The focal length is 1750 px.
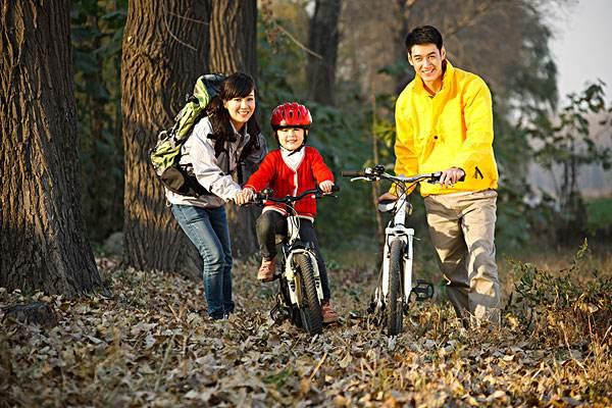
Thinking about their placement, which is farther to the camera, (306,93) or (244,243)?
(306,93)

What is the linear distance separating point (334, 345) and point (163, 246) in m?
6.21

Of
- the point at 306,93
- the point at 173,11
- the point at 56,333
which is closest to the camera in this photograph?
the point at 56,333

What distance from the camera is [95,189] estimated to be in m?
28.7

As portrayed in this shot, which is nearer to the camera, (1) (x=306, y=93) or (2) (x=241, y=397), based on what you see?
(2) (x=241, y=397)

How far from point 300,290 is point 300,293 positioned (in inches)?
1.0

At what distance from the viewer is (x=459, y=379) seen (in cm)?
1078

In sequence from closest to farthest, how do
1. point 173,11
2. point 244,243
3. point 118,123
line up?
point 173,11, point 244,243, point 118,123

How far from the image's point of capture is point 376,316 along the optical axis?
43.3ft

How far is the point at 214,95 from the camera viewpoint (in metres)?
13.4

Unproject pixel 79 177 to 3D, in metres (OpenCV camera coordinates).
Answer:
(-1.98, -0.23, 15.25)

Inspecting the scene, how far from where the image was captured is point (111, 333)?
11.5 m

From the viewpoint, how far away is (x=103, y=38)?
2889 cm

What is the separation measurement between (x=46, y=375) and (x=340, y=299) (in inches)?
373

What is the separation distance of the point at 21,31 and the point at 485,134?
3.94 meters

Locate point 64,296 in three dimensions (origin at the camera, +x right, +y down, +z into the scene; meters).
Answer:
(-1.95, 0.75, 14.16)

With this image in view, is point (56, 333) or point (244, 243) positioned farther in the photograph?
point (244, 243)

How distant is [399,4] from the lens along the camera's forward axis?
4819 centimetres

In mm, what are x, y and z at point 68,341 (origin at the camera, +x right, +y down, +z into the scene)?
(-1514, 876, 11156)

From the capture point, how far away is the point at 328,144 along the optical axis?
3020 centimetres

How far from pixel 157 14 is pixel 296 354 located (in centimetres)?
710

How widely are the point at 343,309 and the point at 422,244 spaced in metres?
15.7

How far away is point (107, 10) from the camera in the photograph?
2555 centimetres
